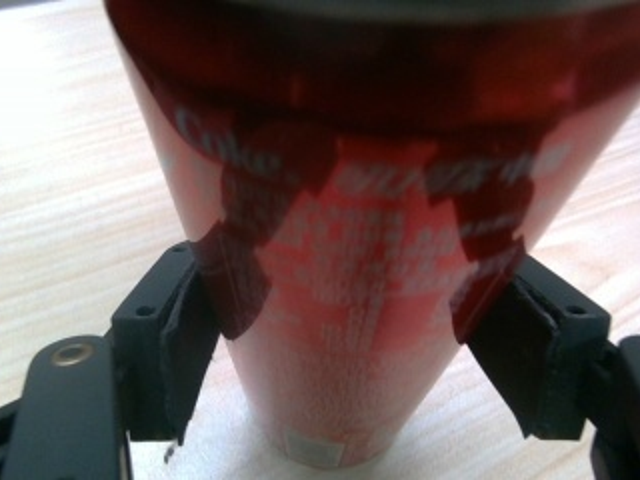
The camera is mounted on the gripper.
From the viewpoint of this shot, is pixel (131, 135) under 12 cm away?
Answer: no
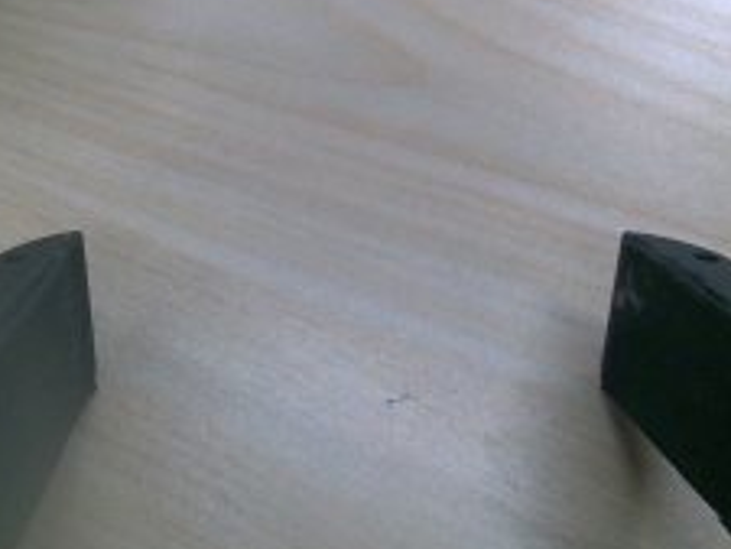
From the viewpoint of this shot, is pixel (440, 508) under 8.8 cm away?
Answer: no
